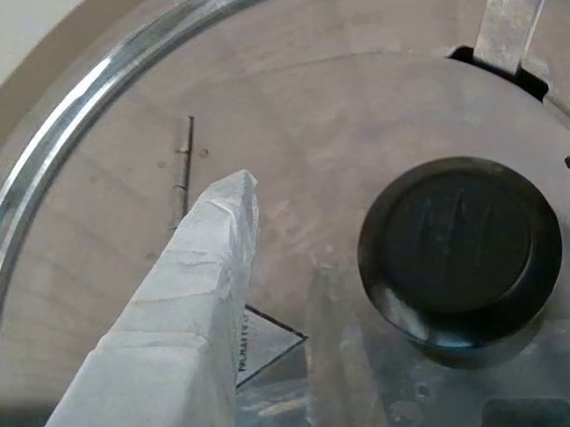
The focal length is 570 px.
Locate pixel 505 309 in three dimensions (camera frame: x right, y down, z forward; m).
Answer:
(0.042, 0.018, 0.102)

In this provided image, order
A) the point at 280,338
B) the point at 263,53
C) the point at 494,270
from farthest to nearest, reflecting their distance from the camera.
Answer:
the point at 263,53, the point at 280,338, the point at 494,270

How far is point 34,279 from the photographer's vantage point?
0.644 ft

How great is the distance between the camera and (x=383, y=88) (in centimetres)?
17.1

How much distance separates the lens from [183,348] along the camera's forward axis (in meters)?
0.084

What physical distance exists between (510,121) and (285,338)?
0.085 metres

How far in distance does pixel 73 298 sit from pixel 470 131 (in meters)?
0.132

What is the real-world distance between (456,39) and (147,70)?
0.356 feet

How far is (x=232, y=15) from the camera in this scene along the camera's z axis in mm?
204

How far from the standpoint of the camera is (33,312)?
0.192 m

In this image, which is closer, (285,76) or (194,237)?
(194,237)

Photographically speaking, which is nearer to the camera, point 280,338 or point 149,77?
point 280,338

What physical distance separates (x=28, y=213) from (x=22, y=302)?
30mm

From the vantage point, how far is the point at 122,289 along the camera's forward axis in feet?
0.601

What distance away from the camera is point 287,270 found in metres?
0.148

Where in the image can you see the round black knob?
(461,245)

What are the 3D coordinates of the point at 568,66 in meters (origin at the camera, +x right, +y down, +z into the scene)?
(0.082, -0.043, 0.152)

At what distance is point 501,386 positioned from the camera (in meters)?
0.118
